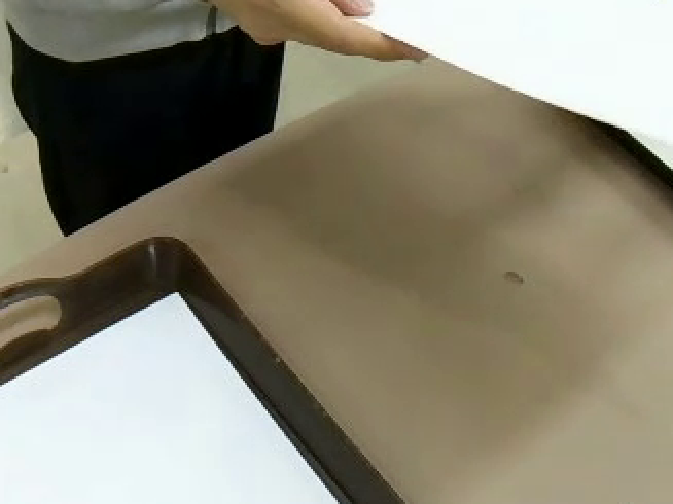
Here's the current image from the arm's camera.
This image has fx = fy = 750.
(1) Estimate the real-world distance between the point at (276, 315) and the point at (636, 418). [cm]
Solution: 28.9 centimetres.
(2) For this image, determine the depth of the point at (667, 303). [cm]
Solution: 60.5 centimetres.
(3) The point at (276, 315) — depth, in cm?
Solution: 55.0 centimetres.
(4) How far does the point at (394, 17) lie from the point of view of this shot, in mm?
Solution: 412 millimetres.
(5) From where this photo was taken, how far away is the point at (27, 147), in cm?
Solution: 179.7 centimetres.
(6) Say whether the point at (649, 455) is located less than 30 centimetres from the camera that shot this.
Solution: No.
